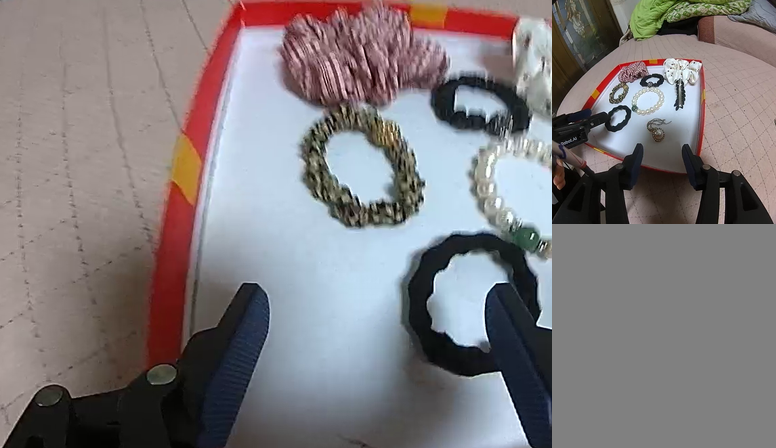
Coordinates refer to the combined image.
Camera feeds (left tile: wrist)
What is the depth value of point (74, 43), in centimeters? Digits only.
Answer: 28.6
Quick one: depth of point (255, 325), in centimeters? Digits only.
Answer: 10.9
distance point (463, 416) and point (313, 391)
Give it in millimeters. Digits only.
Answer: 53
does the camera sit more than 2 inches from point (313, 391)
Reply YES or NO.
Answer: YES
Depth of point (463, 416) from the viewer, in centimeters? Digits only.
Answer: 12.5
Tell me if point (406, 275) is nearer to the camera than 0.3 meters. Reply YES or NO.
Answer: YES
